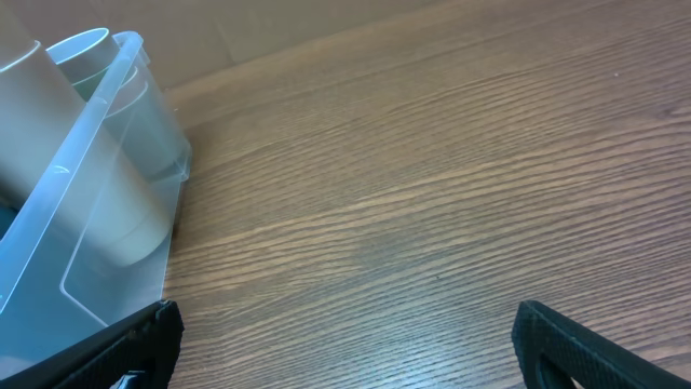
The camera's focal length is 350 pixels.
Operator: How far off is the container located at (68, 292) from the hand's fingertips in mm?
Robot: 180
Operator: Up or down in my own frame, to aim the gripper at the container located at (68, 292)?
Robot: down
